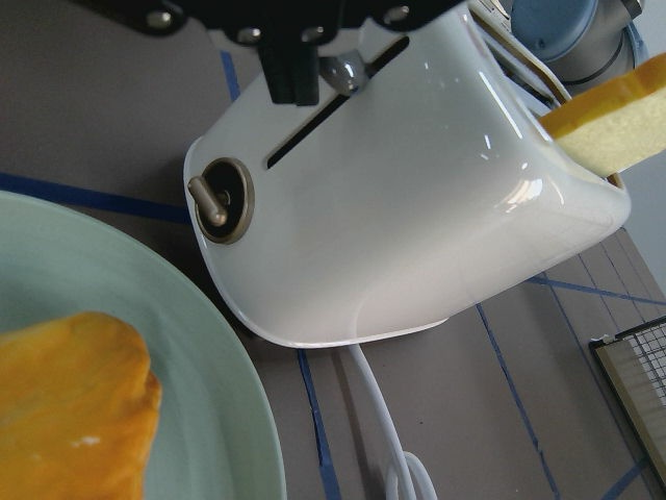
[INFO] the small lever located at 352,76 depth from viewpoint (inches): 6.4
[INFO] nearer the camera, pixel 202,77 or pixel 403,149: pixel 403,149
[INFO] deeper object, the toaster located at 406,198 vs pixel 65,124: pixel 65,124
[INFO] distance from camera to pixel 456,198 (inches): 6.6
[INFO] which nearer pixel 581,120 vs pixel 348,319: pixel 581,120
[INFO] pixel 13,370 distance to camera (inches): 5.3
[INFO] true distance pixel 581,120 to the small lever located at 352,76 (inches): 4.1
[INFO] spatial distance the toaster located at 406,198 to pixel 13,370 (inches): 5.2
